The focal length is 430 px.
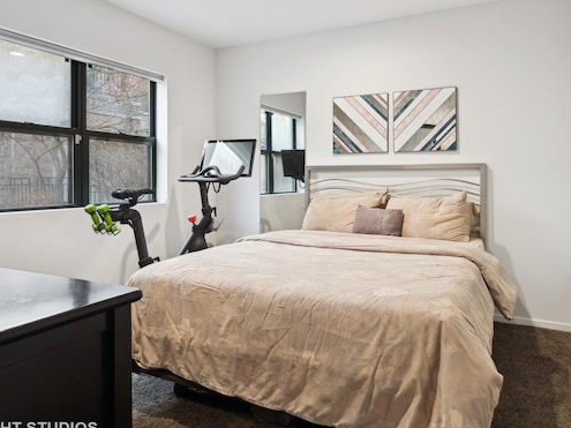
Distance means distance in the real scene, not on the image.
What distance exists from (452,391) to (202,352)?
1.10 meters

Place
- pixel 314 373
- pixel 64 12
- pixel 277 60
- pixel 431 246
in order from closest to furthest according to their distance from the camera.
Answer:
pixel 314 373 → pixel 431 246 → pixel 64 12 → pixel 277 60

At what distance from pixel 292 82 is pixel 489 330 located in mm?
3097

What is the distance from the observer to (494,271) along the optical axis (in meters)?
2.54

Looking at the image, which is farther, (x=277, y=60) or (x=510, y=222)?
(x=277, y=60)

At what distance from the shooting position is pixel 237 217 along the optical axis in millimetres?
4693

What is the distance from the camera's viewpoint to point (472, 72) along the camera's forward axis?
3474 millimetres

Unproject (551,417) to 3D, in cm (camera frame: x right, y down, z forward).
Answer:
(127, 97, 202)

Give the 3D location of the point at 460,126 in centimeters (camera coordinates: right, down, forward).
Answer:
(147, -73, 354)

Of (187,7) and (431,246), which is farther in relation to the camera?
(187,7)

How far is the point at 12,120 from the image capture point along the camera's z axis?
3049 mm

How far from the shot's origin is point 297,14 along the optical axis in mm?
3715

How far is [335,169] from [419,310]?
2600mm

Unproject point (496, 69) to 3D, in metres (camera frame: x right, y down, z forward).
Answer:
(1.70, -1.16, 3.38)

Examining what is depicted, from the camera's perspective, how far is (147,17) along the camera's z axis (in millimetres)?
3838

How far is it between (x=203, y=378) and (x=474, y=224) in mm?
2489

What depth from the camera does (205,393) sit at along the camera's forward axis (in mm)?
2296

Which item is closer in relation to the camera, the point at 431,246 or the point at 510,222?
the point at 431,246

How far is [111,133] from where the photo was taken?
3758 millimetres

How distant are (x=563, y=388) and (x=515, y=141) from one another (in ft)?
6.12

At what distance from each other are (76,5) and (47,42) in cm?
41

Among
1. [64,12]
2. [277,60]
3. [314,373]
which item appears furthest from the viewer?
[277,60]

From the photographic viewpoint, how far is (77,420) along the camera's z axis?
840 millimetres
